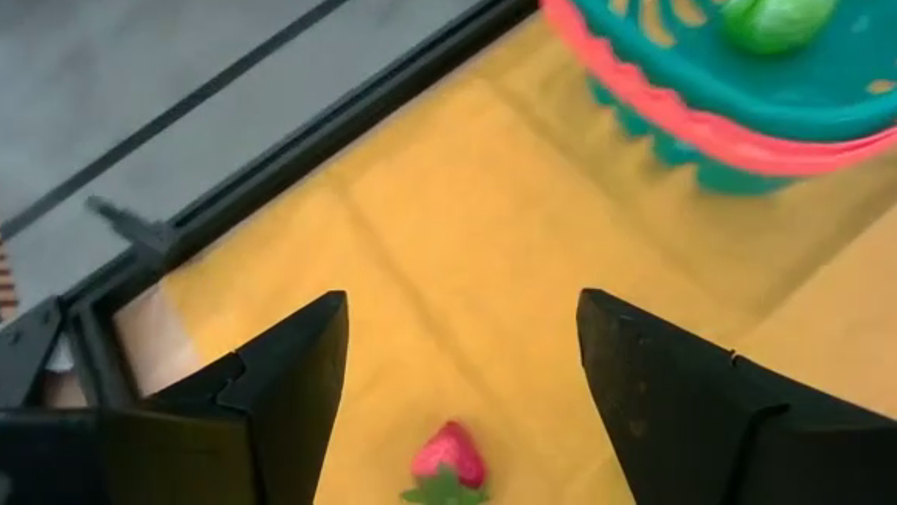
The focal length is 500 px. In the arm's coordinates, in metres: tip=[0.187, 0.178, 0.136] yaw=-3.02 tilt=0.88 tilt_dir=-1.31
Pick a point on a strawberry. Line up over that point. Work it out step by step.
Strawberry: at (448, 456)
Going straight down, the gripper lands at: (483, 424)
Gap right in the picture ≈ -0.015 m
Gap up in the picture ≈ -0.015 m
Picture right, in the arm's axes = (cos(yaw), sin(yaw)) = (cos(-3.02), sin(-3.02)) = (-0.993, -0.121)
Picture up, in the arm's axes = (-sin(yaw), cos(yaw)) = (0.121, -0.993)
Move = gap right × picture right + gap up × picture up = -0.015 × (-0.993, -0.121) + (-0.015) × (0.121, -0.993) = (0.013, 0.017) m
New position = tip + move = (0.187, 0.178) + (0.013, 0.017) = (0.200, 0.195) m
Distance to move = √(0.013² + 0.017²) = 0.021 m
Lined up to begin with (within 0.02 m)? 0.021 ≥ 0.02, so no
